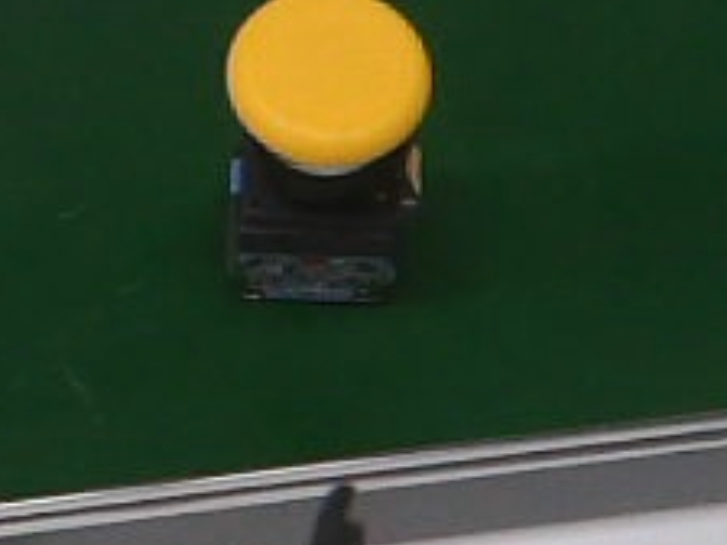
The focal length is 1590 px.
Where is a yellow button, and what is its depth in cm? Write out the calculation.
Pixel: (326, 63)
Edge pixels: (228, 79), (430, 79)
Size in the image = 430 − 228 = 202 px
Real size ≈ 3.7 cm
Depth = focal length × real size / size in the image = 1590 × 3.7 / 202 = 29.1 cm
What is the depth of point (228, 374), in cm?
34.8
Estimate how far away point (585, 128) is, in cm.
37.9
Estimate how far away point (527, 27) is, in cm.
39.1
